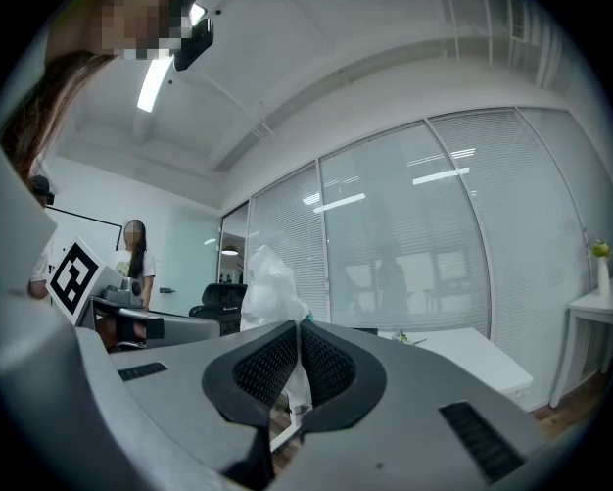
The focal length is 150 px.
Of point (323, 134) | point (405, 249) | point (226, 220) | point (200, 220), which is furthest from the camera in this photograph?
point (226, 220)

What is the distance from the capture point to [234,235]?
90.76 inches

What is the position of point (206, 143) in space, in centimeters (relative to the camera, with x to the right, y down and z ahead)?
(-177.2, -180.9, 201.1)

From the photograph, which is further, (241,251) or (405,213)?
(241,251)

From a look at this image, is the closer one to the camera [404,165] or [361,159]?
[404,165]

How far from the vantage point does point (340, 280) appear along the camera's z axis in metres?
1.04

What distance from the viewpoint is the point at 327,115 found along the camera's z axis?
1444 mm

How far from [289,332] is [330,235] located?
1093mm

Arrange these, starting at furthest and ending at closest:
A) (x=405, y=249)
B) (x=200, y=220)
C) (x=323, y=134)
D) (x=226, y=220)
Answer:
(x=226, y=220)
(x=200, y=220)
(x=323, y=134)
(x=405, y=249)

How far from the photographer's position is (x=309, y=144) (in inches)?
58.60

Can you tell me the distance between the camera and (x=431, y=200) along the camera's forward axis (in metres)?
0.78

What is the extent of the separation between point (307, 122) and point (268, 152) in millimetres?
700

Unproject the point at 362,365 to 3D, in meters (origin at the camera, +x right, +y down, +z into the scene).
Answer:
(0.024, 0.052, 0.051)

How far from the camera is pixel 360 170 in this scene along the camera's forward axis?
1107 millimetres

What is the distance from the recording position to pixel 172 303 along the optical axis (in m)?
1.52

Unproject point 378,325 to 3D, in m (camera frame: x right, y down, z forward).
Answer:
(0.465, 0.518, 0.832)

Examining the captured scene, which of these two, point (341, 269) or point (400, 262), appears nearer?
point (400, 262)

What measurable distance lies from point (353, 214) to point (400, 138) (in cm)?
77.6

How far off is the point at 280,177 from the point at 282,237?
0.73m

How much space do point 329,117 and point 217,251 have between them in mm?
2522

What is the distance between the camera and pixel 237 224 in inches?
86.98

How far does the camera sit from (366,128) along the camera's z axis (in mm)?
1136

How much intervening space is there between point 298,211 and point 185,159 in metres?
2.43
